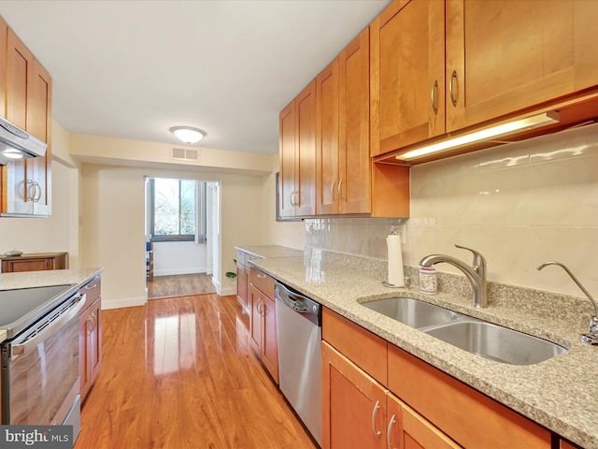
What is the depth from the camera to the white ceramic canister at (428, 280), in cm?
140.9
